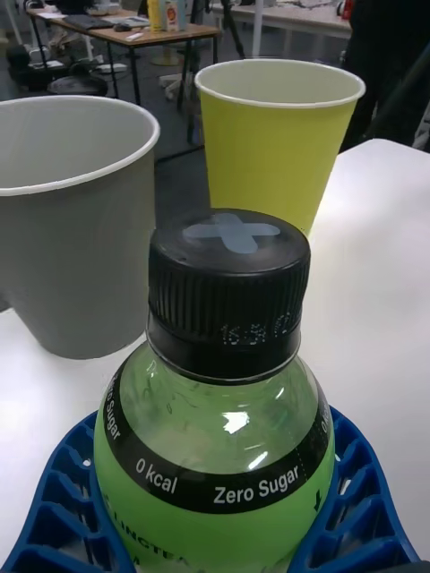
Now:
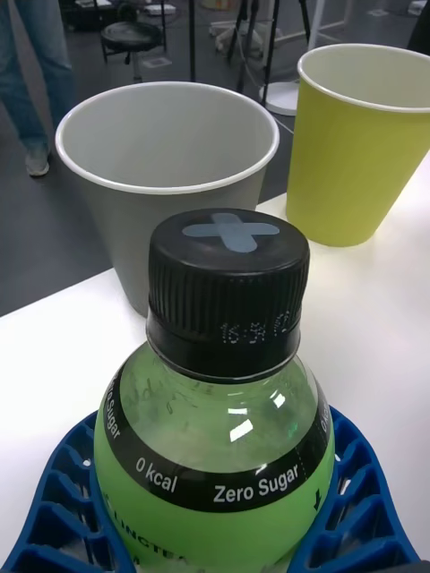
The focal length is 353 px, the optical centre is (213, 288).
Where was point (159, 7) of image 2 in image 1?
[109, 66]
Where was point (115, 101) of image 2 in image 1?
out of view
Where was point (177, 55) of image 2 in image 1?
hidden
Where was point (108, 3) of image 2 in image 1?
[60, 64]
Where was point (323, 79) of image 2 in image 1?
[232, 94]
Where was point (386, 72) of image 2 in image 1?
[293, 85]
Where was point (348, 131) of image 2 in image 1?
[250, 135]
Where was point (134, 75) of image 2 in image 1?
hidden
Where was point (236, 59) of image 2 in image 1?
[186, 106]
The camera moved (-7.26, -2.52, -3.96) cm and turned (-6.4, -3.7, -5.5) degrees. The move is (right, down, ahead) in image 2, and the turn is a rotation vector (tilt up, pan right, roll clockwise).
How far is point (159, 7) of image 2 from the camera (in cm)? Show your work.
Same point in image 1: (109, 66)
Lens distortion: small
Without the rotation = (109, 66) rotated by (6.4, 3.7, 5.5) degrees = (151, 2)
Disparity in x = 151 - 159 = -8 px, too small to triangulate
Depth ≈ 364.4 cm
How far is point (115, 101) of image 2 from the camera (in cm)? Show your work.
Same point in image 1: out of view, so can't triangulate
Depth ≈ 38.1 cm
